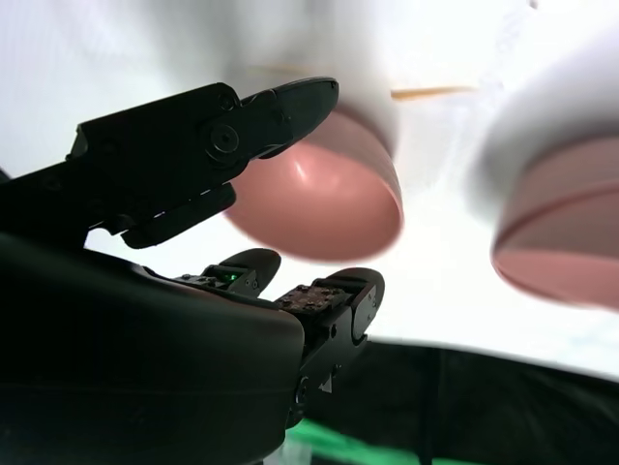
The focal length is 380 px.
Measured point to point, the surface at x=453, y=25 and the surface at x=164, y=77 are 17.0 cm apart.
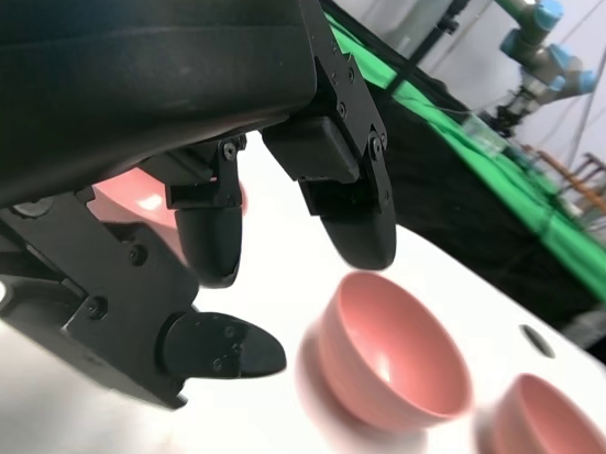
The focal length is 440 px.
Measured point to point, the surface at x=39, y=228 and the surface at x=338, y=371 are 21.9 cm apart.
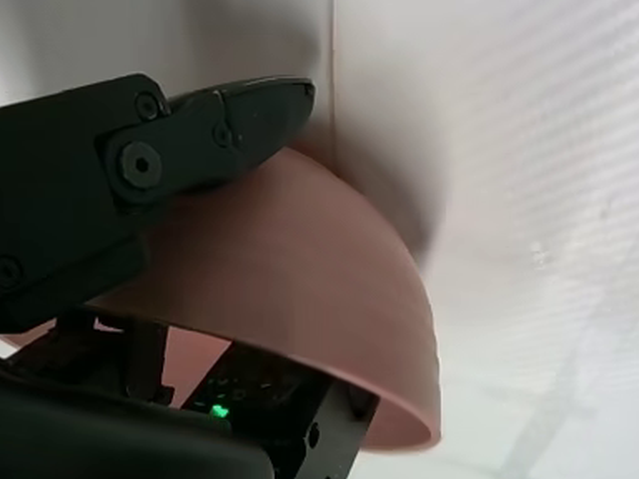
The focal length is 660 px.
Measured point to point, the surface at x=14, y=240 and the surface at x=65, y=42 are 10.6 cm apart.
